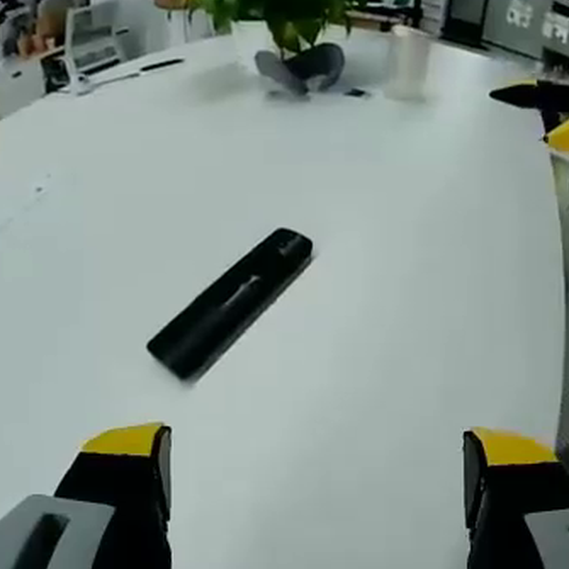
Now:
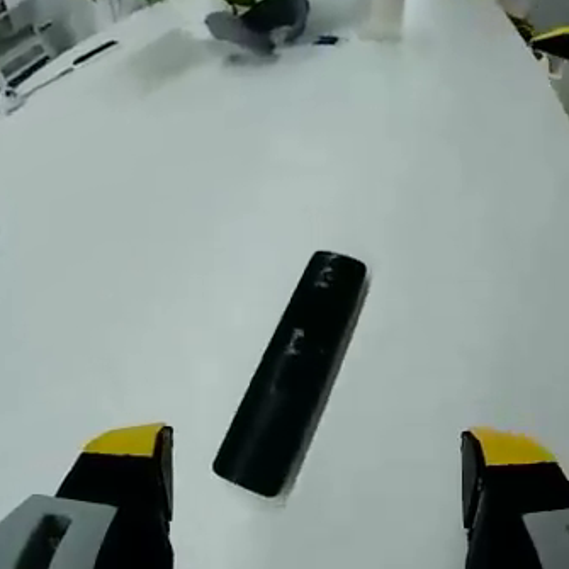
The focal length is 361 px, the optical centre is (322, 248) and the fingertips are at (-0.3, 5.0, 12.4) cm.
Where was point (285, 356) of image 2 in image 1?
[236, 290]
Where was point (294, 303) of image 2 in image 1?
[255, 255]
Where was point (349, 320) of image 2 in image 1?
[287, 278]
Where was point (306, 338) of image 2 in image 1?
[259, 283]
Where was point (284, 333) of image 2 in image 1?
[242, 276]
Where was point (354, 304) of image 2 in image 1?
[295, 269]
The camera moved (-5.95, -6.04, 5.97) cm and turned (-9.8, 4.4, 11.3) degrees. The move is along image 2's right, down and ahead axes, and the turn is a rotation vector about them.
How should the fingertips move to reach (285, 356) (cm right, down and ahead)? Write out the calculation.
Same point in image 1: (236, 290)
Lens distortion: small
Without the rotation = (236, 290) rotated by (9.8, -4.4, -11.3) degrees = (211, 248)
Shift in y = 248 - 356 = -108 px
Pixels from centre = 248 - 248 = 0 px
Depth = (focal length * move down - pixels from centre * move ahead) / shift = (361 * (-6.04) - 0 * 5.97) / (-108) = (-2180.44 - 0) / (-108) = -2180.44 / (-108) = 20.2 cm
Right of the camera ~ -2.2 cm
Down from the camera ~ 6.2 cm
Offset = (right, down, depth) - fingertips = (-2.2, 6.2, 20.2) - (-0.3, 5.0, 12.4) = (-1.9, 1.2, 7.8) cm
Between the fingers? no
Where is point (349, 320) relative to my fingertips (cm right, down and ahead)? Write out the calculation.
Same point in image 1: (287, 278)
Lens distortion: small
Without the rotation = (287, 278) rotated by (9.8, -4.4, -11.3) degrees = (259, 226)
Shift in y = 226 - 320 = -94 px
Pixels from centre = 226 - 248 = -22 px
Depth = (focal length * move down - pixels from centre * move ahead) / shift = (361 * (-6.04) - (-22) * 5.97) / (-94) = (-2180.44 - (-131.34)) / (-94) = -2049.1 / (-94) = 21.8 cm
Right of the camera = (x - centre x) * depth / focal length = (349 - 322) * 21.8 / 361 = 1.6 cm
Down from the camera = (y - centre y) * depth / focal length = (320 - 248) * 21.8 / 361 = 4.3 cm
Offset = (right, down, depth) - fingertips = (1.6, 4.3, 21.8) - (-0.3, 5.0, 12.4) = (1.9, -0.7, 9.4) cm
Between the fingers? no
